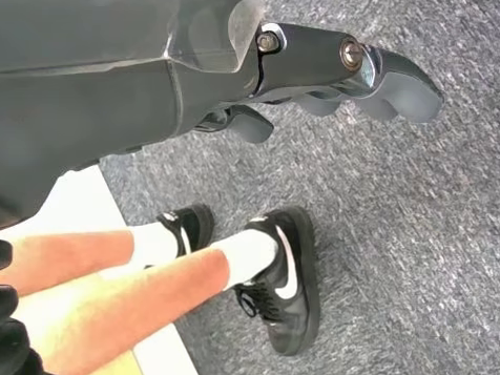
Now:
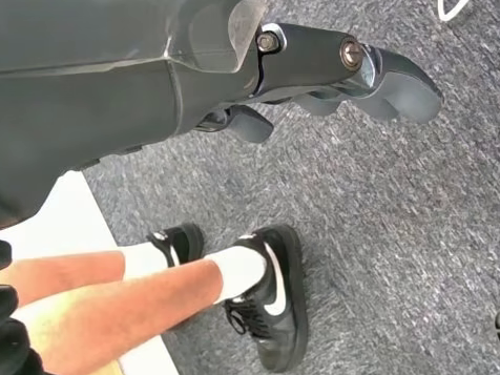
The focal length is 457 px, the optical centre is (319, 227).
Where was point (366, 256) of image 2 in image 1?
[380, 240]
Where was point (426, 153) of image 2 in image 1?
[447, 135]
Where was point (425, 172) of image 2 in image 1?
[445, 154]
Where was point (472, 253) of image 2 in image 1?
[491, 239]
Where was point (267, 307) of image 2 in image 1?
[278, 290]
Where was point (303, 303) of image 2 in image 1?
[315, 286]
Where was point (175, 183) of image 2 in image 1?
[186, 162]
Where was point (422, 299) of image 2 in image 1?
[438, 285]
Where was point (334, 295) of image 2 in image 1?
[347, 279]
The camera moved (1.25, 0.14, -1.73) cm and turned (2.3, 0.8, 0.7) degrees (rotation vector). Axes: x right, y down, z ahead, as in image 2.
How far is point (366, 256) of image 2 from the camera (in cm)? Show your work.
Match in image 1: (380, 240)
Lens distortion: small
Without the rotation = (380, 240) rotated by (-2.3, -0.8, -0.7) degrees = (374, 258)
Shift in x = 374 − 366 = 8 px, too small to triangulate
Depth by eye ≈ 76.0 cm
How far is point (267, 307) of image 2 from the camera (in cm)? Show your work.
Match in image 1: (278, 290)
Lens distortion: small
Without the rotation = (278, 290) rotated by (-2.3, -0.8, -0.7) degrees = (272, 309)
Shift in x = 272 − 267 = 5 px, too small to triangulate
Depth by eye ≈ 83.8 cm
